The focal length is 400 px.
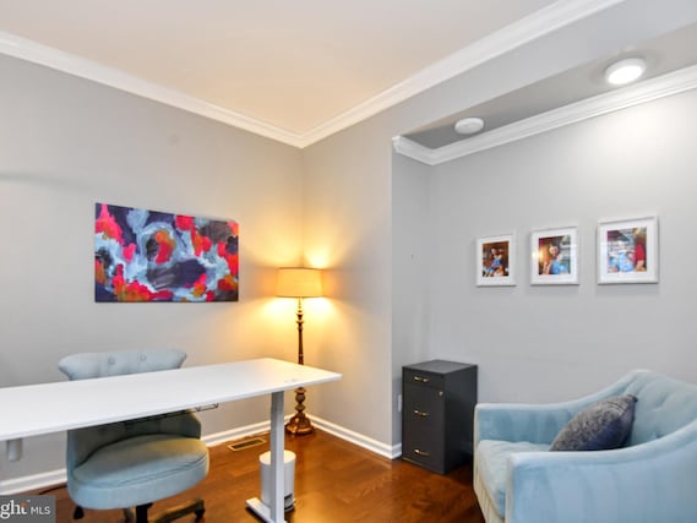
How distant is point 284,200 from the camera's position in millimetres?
3819

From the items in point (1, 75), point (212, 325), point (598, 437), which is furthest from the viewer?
point (212, 325)

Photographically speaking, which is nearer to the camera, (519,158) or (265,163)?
(519,158)

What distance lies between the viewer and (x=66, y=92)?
2.70 metres

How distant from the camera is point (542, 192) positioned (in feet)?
8.84

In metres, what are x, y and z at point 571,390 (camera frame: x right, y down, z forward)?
(1.41, 0.81, 2.49)

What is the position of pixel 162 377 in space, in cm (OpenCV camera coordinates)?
(-92, 58, 204)

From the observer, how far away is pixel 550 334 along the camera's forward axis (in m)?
2.60

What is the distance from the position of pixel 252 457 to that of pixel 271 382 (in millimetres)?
1362

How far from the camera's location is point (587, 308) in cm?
243

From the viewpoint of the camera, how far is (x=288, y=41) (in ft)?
8.10

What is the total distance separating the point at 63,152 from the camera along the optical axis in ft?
8.77

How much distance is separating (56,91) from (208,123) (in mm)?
1001

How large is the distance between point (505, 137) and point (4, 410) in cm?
310

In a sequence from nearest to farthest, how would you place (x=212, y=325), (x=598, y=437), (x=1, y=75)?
(x=598, y=437)
(x=1, y=75)
(x=212, y=325)

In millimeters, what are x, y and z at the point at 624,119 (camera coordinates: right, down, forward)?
(1641, -845, 2336)

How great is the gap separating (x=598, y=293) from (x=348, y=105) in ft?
7.51

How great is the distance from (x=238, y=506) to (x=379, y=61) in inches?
112

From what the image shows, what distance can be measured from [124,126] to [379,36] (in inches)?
74.5

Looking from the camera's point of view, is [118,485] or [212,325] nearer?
[118,485]

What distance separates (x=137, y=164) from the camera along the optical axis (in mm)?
2978

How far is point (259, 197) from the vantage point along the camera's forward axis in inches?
143

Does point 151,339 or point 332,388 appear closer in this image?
point 151,339
